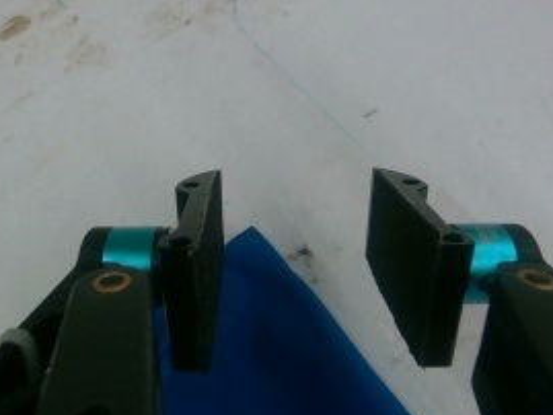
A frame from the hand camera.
- How far is the spot at pixel 260,15 from me, looking through this camera?
- 18.6cm
- Between the spot at pixel 268,413 and the spot at pixel 408,13, which is further from where the shot was taken?
- The spot at pixel 408,13
- Given the spot at pixel 410,196 and the spot at pixel 510,161, return the one farther from the camera.
- The spot at pixel 510,161
- What's the distance from my viewpoint to the spot at pixel 533,105?
- 15.9cm
